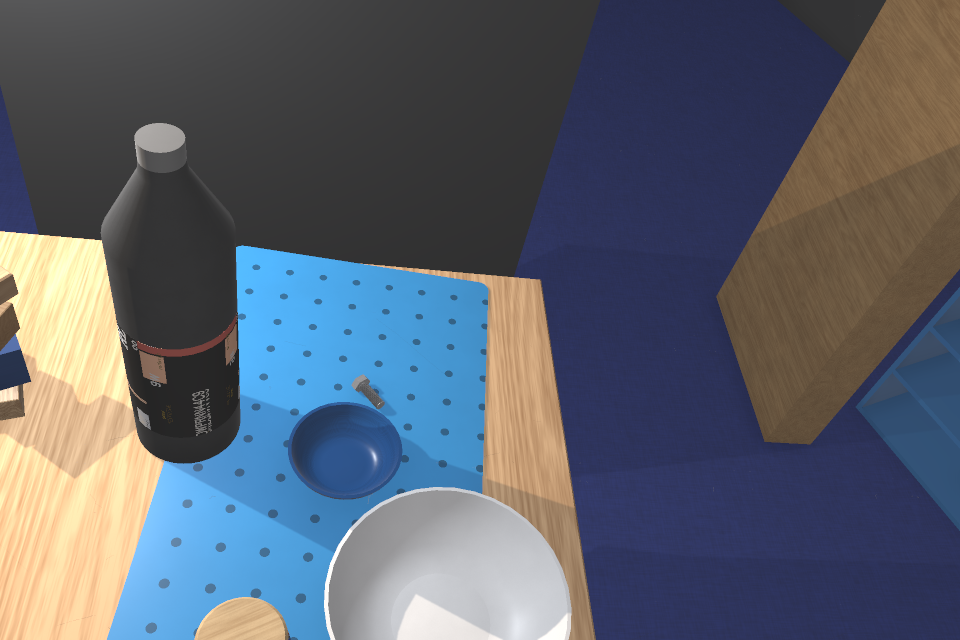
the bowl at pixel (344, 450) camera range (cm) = 77.1
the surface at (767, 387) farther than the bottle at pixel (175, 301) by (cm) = 122.4
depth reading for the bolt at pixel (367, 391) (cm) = 80.9
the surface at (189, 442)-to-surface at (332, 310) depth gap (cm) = 16.8
